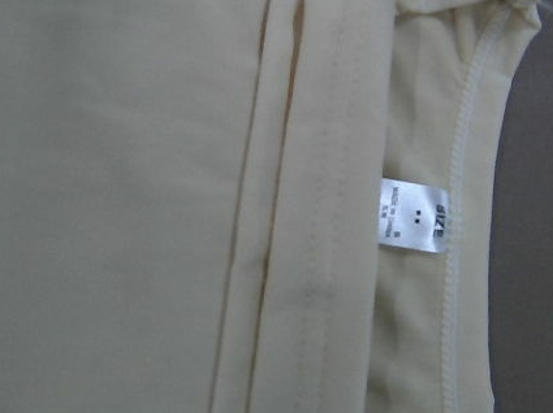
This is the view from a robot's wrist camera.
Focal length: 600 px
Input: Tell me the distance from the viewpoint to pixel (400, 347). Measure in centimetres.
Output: Approximately 18.6 cm.
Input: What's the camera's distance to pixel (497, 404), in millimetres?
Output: 195 mm from the camera.
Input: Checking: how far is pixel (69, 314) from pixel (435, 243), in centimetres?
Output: It's about 11.3 cm.
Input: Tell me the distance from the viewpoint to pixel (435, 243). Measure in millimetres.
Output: Somewhere near 191 mm.
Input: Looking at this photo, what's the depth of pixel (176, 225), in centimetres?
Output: Maybe 17.8 cm.
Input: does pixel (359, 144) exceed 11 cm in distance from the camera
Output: Yep
